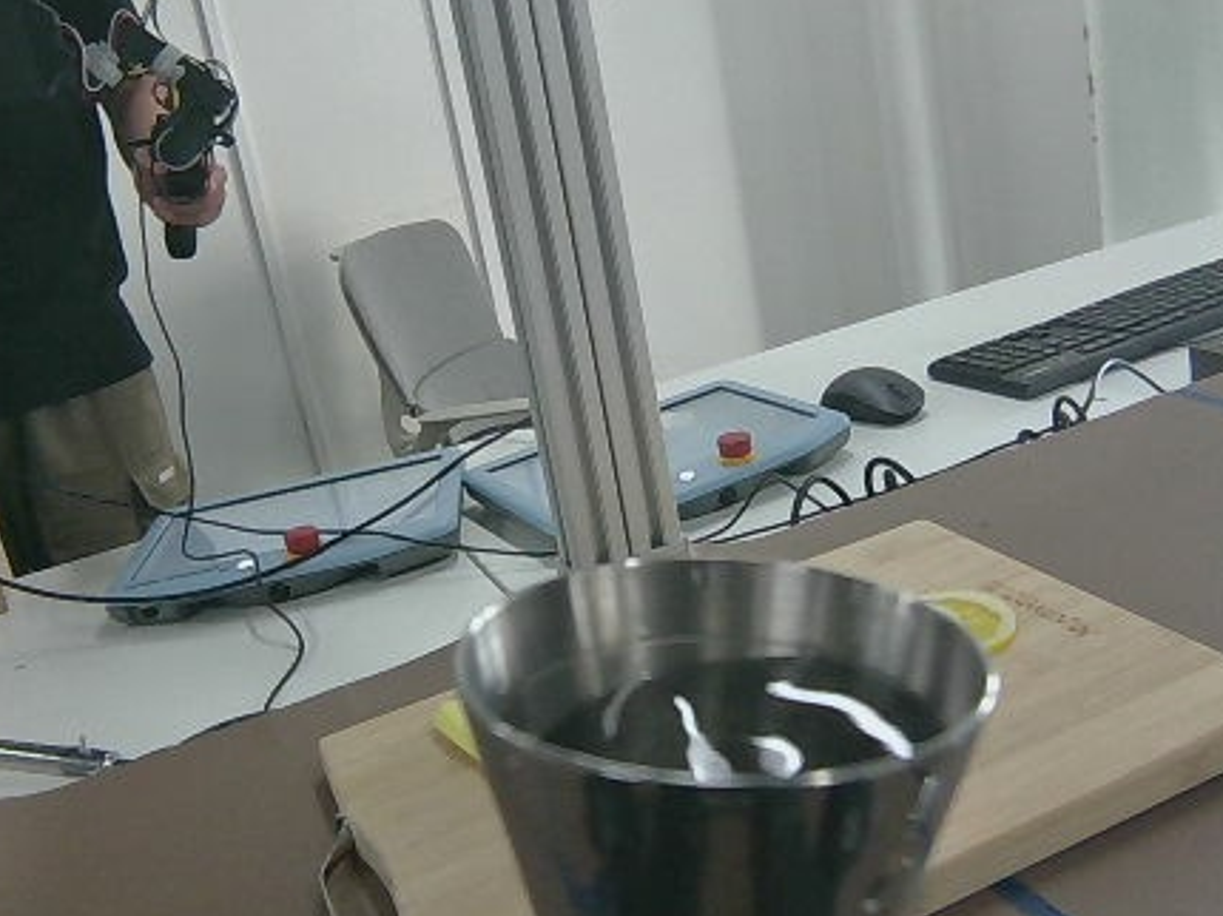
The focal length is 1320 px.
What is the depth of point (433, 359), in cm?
219.8
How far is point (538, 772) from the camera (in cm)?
17.1
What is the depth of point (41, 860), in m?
0.57
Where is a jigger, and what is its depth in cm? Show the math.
Location: (729, 857)
Edge pixels: (499, 815), (948, 815)
Apparent size = 948 − 499 = 449 px
Physical size ≈ 6.1 cm
Depth = focal length × physical size ÷ apparent size = 1320 × 6.1 ÷ 449 = 17.9 cm
